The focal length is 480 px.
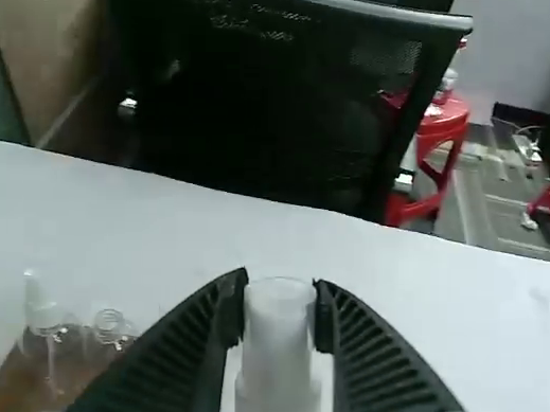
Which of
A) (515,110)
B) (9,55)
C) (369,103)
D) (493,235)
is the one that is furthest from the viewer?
(515,110)

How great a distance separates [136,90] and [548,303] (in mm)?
638

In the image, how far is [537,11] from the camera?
1.971 metres

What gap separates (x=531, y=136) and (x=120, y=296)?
2.330m

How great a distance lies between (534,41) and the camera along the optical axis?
2048mm

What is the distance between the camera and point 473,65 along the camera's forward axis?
215.6cm

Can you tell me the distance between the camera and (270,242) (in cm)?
54.4

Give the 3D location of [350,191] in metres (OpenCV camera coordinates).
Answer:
(0.128, -0.025, 0.804)

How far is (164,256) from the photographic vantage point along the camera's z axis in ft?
1.681

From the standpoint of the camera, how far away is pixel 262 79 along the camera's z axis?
68.6cm

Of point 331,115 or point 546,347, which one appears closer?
point 546,347

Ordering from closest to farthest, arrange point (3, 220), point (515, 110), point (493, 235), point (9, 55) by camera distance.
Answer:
1. point (3, 220)
2. point (9, 55)
3. point (493, 235)
4. point (515, 110)

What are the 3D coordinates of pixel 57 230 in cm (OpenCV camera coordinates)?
(-22.9, 2.6, 52.2)

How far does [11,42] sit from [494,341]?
1173 mm

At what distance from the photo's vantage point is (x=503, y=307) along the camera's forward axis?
1.693ft

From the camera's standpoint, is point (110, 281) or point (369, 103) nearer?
point (110, 281)

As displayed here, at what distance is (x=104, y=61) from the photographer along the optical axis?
5.292 feet

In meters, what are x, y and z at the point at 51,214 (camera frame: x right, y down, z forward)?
(-0.242, 0.010, 0.537)

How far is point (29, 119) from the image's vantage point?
1.250m

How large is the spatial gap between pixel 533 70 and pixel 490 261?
1.933 meters

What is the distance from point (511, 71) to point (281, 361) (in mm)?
2380

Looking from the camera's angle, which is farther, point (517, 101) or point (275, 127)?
point (517, 101)

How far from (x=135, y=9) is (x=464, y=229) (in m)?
1.462
